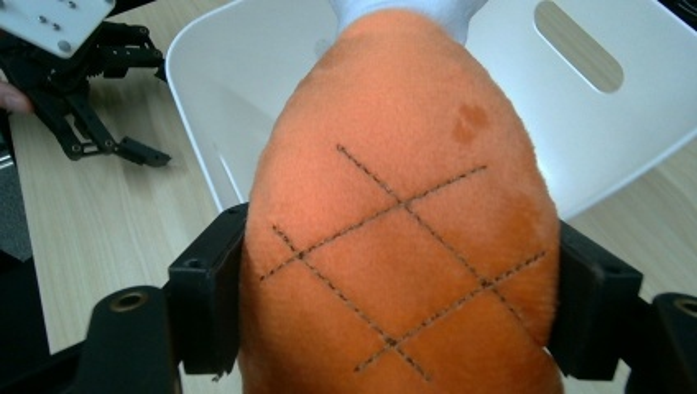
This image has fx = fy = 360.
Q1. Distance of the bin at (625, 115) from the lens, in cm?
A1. roughly 25.0 centimetres

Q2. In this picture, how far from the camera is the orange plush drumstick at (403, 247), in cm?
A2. roughly 6.2 centimetres

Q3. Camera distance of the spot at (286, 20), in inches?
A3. roughly 9.1 inches

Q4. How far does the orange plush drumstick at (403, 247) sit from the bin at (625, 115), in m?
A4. roughly 0.272 metres

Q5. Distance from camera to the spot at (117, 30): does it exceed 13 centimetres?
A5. yep

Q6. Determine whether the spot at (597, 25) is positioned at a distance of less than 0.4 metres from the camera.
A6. yep

